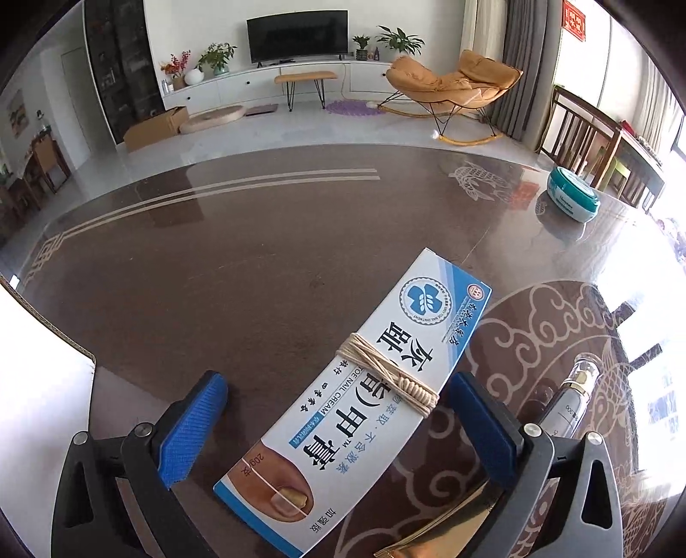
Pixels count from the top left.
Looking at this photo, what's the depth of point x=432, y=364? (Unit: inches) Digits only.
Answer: 3.7
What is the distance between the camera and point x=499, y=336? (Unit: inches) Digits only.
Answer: 4.8
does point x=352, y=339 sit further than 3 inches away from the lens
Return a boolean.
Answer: true
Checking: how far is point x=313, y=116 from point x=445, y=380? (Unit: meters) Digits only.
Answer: 2.044
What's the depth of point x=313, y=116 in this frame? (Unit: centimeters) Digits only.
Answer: 160.3
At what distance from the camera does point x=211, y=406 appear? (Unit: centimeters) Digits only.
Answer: 9.2
